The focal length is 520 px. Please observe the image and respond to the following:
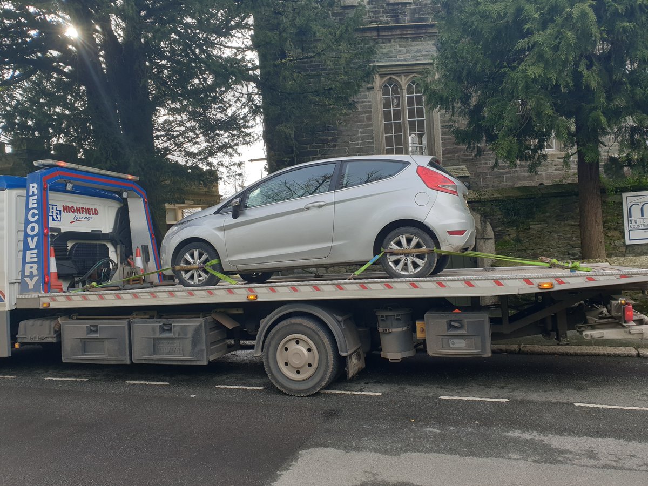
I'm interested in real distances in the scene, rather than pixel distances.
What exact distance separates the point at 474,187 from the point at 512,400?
992cm

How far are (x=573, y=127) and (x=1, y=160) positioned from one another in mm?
11790

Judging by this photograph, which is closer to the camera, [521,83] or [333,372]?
[333,372]

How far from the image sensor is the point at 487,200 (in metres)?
11.7

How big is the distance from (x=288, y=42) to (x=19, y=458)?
28.2ft

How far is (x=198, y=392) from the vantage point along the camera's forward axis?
19.9ft

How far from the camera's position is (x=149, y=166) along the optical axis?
33.1ft

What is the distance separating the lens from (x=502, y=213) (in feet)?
38.1

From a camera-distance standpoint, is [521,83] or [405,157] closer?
[405,157]

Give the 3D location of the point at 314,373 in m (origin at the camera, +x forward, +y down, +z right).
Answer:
(5.59, 1.41, -0.11)

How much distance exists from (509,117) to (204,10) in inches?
210

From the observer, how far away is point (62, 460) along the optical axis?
4184mm

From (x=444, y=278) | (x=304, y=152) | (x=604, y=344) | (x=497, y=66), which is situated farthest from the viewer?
(x=304, y=152)

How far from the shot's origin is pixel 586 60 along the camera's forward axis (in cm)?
878

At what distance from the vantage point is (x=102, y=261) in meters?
7.93

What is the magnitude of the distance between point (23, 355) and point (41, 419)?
14.1 ft

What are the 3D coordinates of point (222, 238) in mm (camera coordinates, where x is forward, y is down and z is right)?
(6379, -50, -1248)

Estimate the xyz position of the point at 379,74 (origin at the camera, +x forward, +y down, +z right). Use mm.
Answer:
(14812, -4789, 1576)

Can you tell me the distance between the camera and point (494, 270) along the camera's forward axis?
252 inches

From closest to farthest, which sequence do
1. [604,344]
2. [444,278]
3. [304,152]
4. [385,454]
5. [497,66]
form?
[385,454]
[444,278]
[604,344]
[497,66]
[304,152]

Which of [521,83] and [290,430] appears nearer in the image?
[290,430]

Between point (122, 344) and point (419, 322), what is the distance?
376 centimetres

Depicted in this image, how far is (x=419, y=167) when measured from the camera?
5.79 metres
